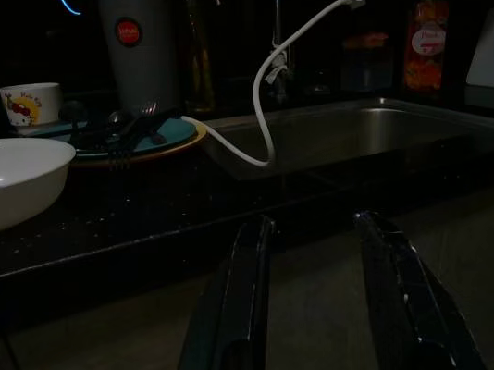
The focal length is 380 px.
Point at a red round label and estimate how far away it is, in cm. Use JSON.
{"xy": [129, 30], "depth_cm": 61.8}
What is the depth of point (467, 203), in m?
0.498
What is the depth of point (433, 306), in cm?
7.0
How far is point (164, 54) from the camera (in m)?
0.657
